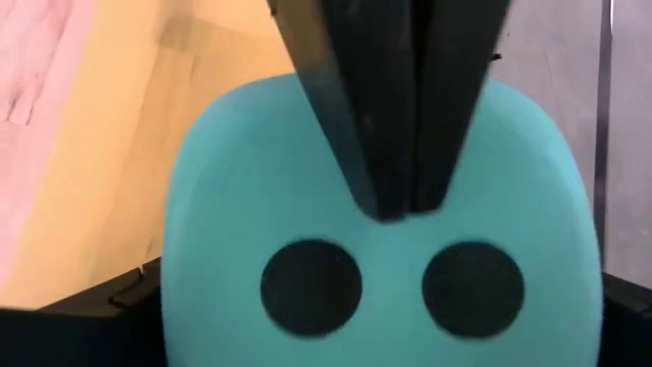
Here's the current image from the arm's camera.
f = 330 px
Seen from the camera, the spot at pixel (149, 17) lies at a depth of 23.7 cm.
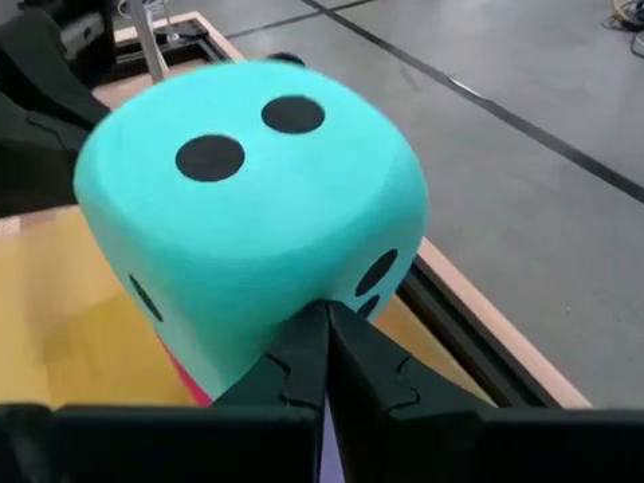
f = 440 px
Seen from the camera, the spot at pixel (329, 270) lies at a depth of 10.3 cm.
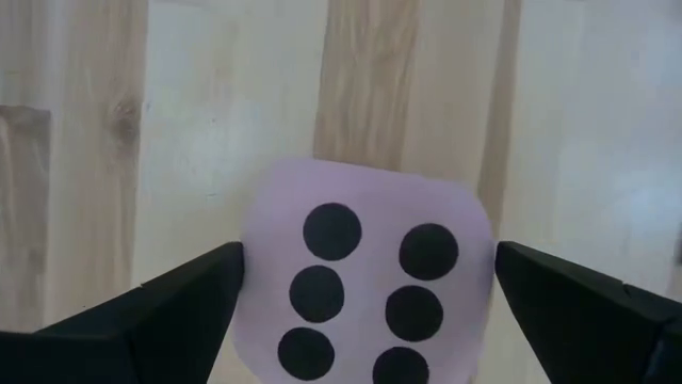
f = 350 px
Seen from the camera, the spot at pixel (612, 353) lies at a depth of 6.8 cm.
